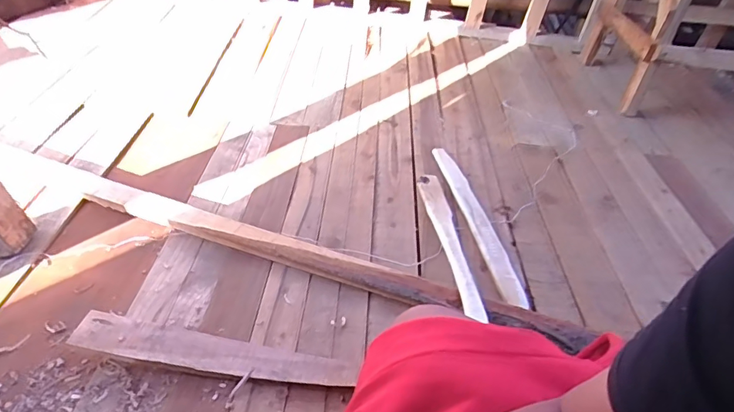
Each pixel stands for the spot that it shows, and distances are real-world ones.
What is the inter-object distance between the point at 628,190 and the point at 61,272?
1.19 m

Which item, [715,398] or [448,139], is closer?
[715,398]

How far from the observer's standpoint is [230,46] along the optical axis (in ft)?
5.29

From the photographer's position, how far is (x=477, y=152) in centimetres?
113.7

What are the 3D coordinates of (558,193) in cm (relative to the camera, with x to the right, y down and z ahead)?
(42.4, -2.7, 103.9)

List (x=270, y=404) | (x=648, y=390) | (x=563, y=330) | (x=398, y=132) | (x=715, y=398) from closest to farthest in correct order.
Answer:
(x=715, y=398), (x=648, y=390), (x=270, y=404), (x=563, y=330), (x=398, y=132)

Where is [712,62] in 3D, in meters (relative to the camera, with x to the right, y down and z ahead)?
(0.932, -0.388, 1.272)

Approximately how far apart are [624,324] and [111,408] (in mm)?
777

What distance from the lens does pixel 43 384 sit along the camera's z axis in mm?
626

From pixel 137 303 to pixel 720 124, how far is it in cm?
162.5

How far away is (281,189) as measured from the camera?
0.98 meters

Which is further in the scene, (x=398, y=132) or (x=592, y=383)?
(x=398, y=132)

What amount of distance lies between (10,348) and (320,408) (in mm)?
459

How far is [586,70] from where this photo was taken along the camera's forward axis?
1.61 m

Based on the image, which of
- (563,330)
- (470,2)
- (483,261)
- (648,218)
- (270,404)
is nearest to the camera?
(270,404)

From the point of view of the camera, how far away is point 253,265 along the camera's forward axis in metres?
0.80

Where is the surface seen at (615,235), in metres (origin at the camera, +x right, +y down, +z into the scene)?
(0.510, 0.062, 0.963)

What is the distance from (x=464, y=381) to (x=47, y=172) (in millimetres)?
915

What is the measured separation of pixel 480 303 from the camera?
0.72 meters

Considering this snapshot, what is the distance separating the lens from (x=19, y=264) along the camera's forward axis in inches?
30.68

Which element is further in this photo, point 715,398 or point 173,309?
point 173,309

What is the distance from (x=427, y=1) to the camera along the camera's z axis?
5.925 feet

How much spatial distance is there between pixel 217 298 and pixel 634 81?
126.8 cm
